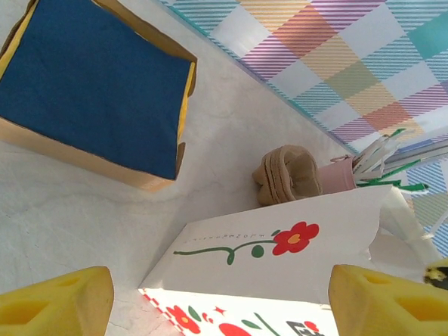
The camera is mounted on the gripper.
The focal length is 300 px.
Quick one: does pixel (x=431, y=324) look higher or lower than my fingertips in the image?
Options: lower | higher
lower
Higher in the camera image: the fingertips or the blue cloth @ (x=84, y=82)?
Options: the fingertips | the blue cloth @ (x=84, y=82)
the blue cloth @ (x=84, y=82)
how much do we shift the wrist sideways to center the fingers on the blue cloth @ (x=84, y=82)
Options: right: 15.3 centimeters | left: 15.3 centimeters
left: 15.3 centimeters
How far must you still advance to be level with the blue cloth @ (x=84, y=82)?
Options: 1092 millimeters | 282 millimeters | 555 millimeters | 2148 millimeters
282 millimeters
